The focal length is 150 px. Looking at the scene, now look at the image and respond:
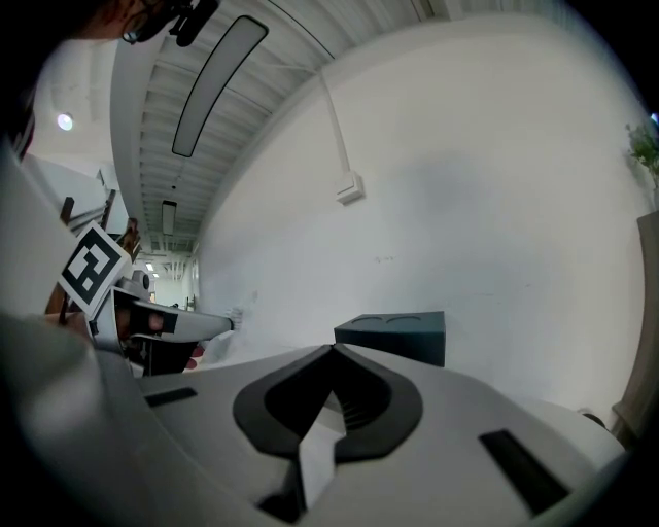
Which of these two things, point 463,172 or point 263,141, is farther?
point 263,141

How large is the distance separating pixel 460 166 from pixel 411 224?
224 millimetres

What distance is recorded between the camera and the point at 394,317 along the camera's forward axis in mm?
376

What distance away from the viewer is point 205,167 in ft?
4.590

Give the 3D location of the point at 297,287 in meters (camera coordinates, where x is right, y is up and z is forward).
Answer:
(-0.148, -0.102, 0.663)

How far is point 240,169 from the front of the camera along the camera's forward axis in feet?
4.061

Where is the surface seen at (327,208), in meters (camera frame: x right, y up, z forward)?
(-0.012, 0.213, 0.574)

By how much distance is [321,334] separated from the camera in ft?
1.881

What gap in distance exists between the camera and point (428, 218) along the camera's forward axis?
369mm

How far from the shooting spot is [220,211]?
1492mm

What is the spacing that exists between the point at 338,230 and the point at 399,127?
0.430 metres

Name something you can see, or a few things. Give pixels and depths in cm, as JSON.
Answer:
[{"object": "lid", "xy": [397, 335], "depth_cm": 26.7}]

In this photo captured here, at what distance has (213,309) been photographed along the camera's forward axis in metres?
1.552

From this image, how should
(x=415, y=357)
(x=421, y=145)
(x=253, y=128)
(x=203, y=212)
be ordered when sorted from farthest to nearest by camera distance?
(x=203, y=212) > (x=253, y=128) > (x=421, y=145) > (x=415, y=357)

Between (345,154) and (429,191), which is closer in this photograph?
(429,191)

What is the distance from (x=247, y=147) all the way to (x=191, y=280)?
3175mm

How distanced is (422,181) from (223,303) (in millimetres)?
1688

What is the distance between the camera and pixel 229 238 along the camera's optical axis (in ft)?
4.056
